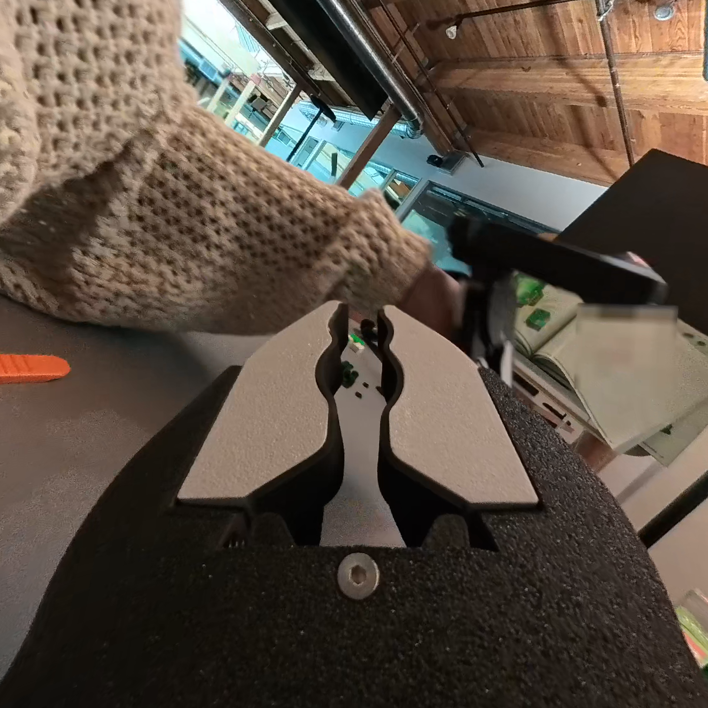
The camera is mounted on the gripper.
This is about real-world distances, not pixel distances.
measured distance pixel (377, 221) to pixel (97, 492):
0.201 m.
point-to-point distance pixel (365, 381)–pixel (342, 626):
0.474 m.
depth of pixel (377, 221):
0.219 m.
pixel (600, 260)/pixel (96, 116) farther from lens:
Pixel (600, 260).
